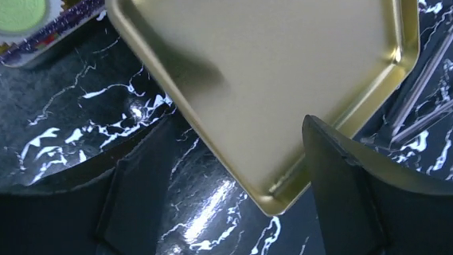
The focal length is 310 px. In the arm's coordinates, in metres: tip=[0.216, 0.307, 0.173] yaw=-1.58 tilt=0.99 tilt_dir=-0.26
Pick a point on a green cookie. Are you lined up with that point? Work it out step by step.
Green cookie: at (14, 2)
Going straight down, the gripper lands at: (227, 121)
Offset right in the picture ≈ -0.130 m
Offset up in the picture ≈ 0.086 m
Picture right, in the arm's axes = (cos(yaw), sin(yaw)) = (cos(-1.58), sin(-1.58)) = (-0.009, -1.000)
Picture up, in the arm's axes = (-sin(yaw), cos(yaw)) = (1.000, -0.009)
Move = offset right × picture right + offset up × picture up = -0.130 × (-0.009, -1.000) + 0.086 × (1.000, -0.009) = (0.087, 0.129) m
Goal = tip + move = (0.216, 0.307) + (0.087, 0.129) = (0.303, 0.436) m
Distance to move = √(0.087² + 0.129²) = 0.156 m
Lined up (within 0.02 m)? 0.156 ≥ 0.02, so no
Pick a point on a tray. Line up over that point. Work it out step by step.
Tray: at (257, 42)
Going straight down, the gripper lands at: (227, 121)
Offset right in the picture ≈ 0.014 m
Offset up in the picture ≈ 0.041 m
Picture right, in the arm's axes = (cos(yaw), sin(yaw)) = (cos(-1.58), sin(-1.58)) = (-0.009, -1.000)
Picture up, in the arm's axes = (-sin(yaw), cos(yaw)) = (1.000, -0.009)
Move = offset right × picture right + offset up × picture up = 0.014 × (-0.009, -1.000) + 0.041 × (1.000, -0.009) = (0.041, -0.014) m
Goal = tip + move = (0.216, 0.307) + (0.041, -0.014) = (0.257, 0.293) m
Distance to move = √(0.041² + (-0.014)²) = 0.043 m
Lined up before the move (within 0.02 m)? 0.043 ≥ 0.02, so no
